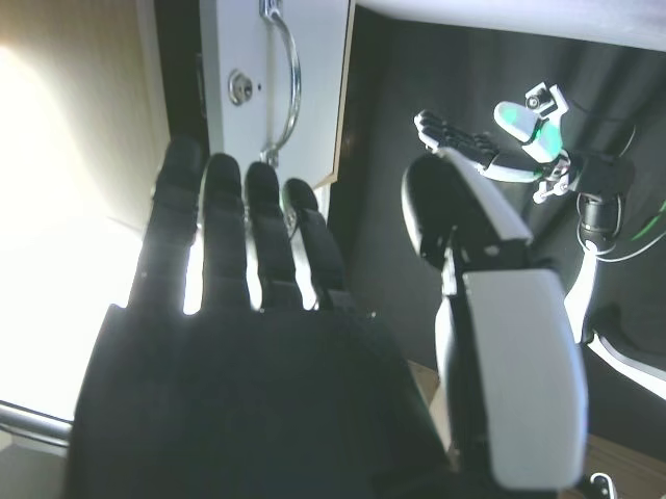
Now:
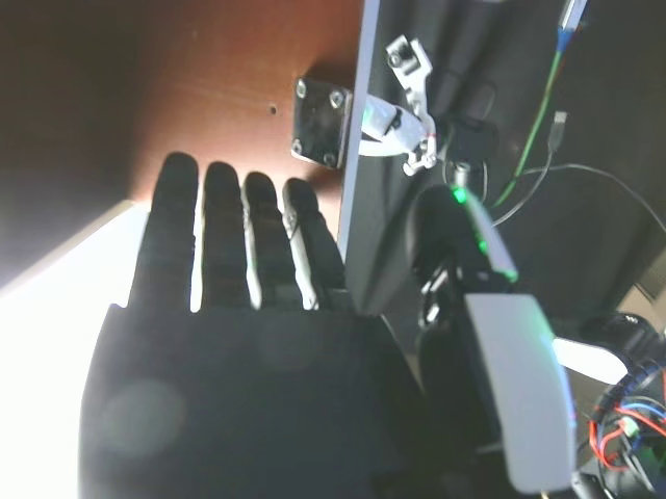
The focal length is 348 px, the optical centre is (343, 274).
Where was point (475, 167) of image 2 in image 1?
[607, 201]
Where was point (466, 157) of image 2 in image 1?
[599, 190]
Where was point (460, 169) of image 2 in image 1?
[591, 202]
